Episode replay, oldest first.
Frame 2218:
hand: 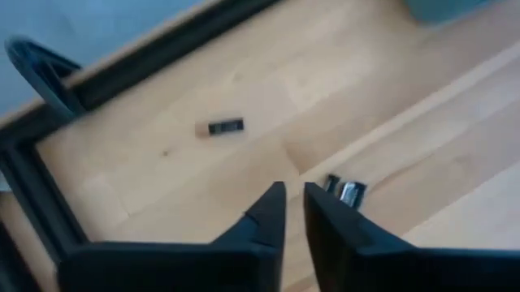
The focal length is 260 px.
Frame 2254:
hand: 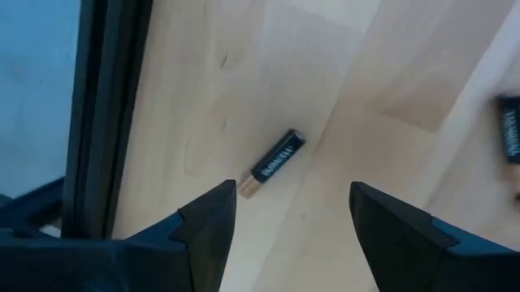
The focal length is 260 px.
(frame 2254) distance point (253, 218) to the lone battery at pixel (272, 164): 36 mm
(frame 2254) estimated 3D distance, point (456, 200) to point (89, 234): 201 mm
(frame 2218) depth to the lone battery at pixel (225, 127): 235 mm
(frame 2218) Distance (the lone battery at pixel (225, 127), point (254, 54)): 71 mm
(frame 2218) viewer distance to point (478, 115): 242 mm
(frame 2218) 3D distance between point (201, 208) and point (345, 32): 208 mm
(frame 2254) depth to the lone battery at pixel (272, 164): 133 mm
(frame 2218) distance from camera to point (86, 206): 230 mm
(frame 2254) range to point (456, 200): 125 mm
